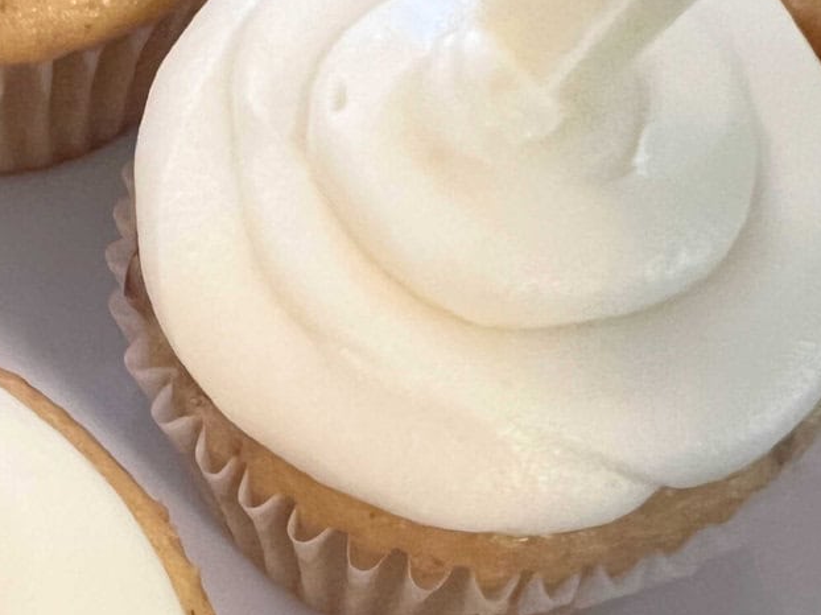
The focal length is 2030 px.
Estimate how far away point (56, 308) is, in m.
0.218
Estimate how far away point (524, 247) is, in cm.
17.5
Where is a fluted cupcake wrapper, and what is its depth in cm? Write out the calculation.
Location: (394, 573)
Edge pixels: (127, 363), (679, 578)
Size in the image = sqrt((679 - 127)^2 + (578 - 363)^2) = 592 px
Physical size ≈ 5.7 cm
Depth = focal length * physical size / size in the image = 2030 * 5.7 / 592 = 19.5 cm
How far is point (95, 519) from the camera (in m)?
0.169
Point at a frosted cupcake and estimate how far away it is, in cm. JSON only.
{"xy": [482, 277], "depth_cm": 17.5}
